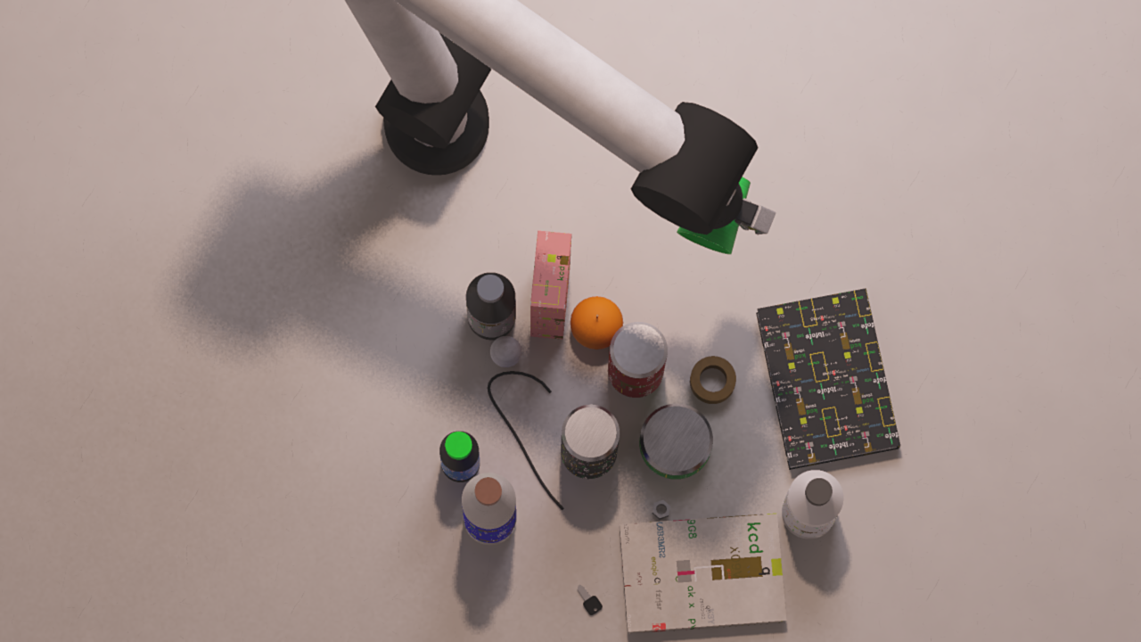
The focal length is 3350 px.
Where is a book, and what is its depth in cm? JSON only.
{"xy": [702, 573], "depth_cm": 386.4}
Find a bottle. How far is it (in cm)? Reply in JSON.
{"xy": [812, 504], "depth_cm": 376.7}
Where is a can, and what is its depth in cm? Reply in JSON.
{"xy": [676, 441], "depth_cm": 388.2}
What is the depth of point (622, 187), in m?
3.98
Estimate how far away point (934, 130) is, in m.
4.00
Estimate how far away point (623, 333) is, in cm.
382.1
